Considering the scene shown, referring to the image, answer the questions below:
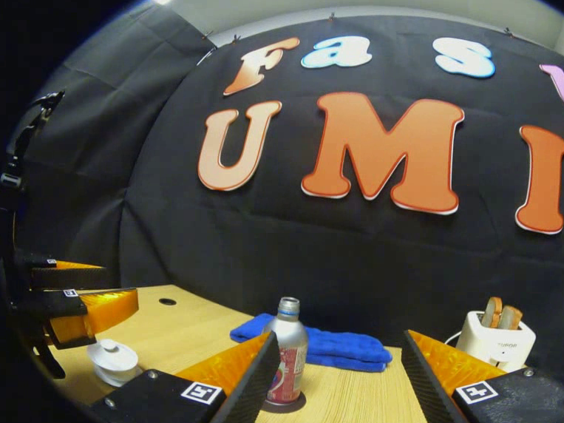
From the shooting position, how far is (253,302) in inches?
23.28

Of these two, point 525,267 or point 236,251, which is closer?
point 525,267

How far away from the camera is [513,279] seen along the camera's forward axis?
11.75 inches

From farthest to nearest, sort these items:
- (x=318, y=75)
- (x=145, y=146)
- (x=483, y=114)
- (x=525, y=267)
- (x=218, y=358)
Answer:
(x=145, y=146) > (x=318, y=75) > (x=483, y=114) > (x=525, y=267) > (x=218, y=358)

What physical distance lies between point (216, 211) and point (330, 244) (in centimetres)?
32.8

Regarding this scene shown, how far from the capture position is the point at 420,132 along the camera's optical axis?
0.427 metres

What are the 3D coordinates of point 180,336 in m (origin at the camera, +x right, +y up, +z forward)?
(-0.228, -0.276, 0.398)

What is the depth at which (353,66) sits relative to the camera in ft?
1.836

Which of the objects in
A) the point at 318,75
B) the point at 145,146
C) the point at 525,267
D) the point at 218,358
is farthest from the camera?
the point at 145,146

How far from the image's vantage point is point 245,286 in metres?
0.600

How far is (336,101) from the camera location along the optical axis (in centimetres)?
53.2

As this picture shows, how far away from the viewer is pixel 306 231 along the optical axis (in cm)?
53.4

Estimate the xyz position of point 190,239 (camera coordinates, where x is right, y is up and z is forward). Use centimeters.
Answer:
(-28.2, -8.9, 68.3)

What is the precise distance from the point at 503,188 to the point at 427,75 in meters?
0.395

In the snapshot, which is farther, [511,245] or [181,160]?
[181,160]

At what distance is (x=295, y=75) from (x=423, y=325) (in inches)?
33.82

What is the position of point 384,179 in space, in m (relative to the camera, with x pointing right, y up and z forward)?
(0.204, 0.078, 0.451)

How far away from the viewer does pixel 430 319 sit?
399 millimetres

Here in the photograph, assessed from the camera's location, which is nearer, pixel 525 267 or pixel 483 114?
pixel 525 267

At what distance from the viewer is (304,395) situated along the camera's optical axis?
270 mm

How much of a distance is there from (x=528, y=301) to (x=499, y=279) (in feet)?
0.380

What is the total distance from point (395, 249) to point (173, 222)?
0.649m

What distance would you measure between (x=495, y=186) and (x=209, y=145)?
76.1 cm
